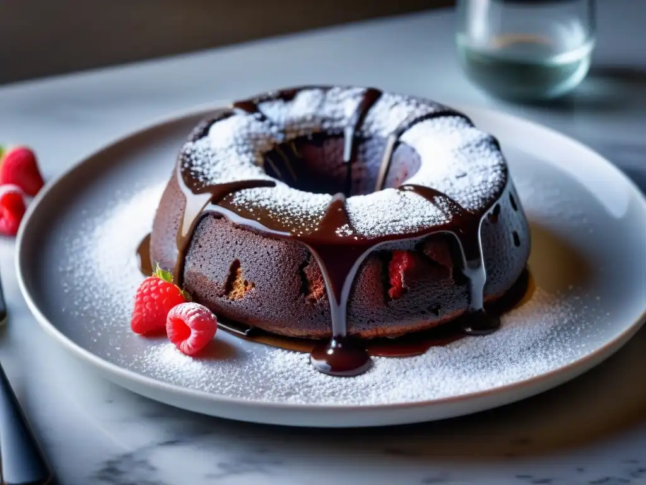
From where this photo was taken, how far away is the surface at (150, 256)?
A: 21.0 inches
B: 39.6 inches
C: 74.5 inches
A
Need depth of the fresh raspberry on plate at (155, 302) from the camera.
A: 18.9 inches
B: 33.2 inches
A
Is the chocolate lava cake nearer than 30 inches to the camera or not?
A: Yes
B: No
A
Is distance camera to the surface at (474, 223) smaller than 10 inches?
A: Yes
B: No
B
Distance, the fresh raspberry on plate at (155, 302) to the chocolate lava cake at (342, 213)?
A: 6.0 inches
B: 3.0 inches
B
